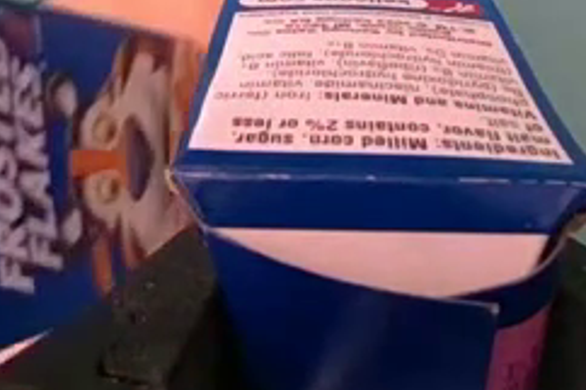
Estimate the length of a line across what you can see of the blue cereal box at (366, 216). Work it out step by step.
True span: about 3.5 cm
Edges: (199, 216), (579, 216)
Apparent span = 579 - 199 = 380 px
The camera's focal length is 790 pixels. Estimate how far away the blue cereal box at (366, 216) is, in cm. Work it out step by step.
Distance = focal length * true span / apparent span = 790 * 3.5 / 380 = 7.3 cm
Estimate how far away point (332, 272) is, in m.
0.069
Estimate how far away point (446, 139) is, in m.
0.076
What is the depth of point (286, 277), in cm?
7.0
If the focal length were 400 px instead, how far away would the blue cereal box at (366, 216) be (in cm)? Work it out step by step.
Distance = focal length * true span / apparent span = 400 * 3.5 / 380 = 3.7 cm
